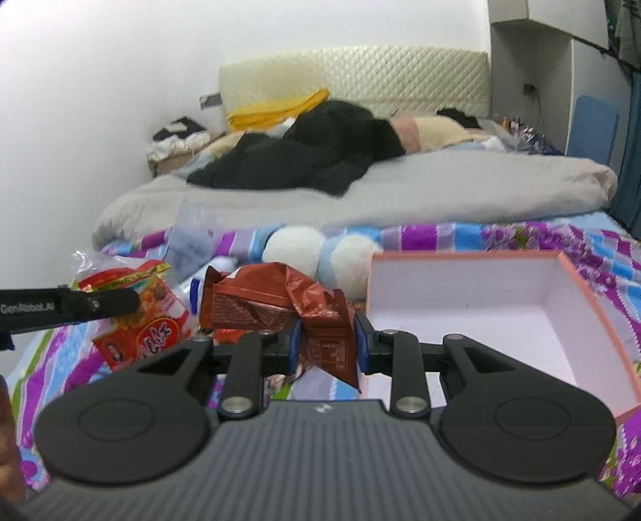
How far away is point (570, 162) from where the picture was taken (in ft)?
2.494

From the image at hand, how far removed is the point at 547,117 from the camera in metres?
1.459

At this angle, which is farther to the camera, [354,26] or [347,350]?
[354,26]

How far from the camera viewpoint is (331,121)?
0.908 m

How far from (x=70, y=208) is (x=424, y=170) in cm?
149.2

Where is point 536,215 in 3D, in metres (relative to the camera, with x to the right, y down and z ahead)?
(0.563, -0.088, 0.644)

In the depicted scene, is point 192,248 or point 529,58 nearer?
point 192,248

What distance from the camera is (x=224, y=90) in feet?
5.632

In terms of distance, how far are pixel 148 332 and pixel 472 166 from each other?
3.012 feet

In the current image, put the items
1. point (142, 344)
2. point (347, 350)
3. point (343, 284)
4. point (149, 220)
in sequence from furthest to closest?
1. point (149, 220)
2. point (343, 284)
3. point (142, 344)
4. point (347, 350)

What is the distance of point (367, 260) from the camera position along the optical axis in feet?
1.522

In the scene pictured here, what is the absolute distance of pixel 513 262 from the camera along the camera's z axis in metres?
0.407

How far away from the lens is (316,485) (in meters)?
0.036

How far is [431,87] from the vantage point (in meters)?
1.609

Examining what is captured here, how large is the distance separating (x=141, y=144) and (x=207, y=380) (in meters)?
1.977

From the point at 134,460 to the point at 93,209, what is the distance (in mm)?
1618

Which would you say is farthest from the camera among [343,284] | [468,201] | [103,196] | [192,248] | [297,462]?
[103,196]

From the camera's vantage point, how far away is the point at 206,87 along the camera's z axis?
176.5 centimetres

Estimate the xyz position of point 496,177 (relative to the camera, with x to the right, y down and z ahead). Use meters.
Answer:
(0.499, -0.206, 0.747)

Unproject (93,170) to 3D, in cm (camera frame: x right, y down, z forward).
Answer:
(-118.4, -39.8, 114.8)

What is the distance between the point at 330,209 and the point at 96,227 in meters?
0.811

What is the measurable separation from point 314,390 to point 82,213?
1408mm
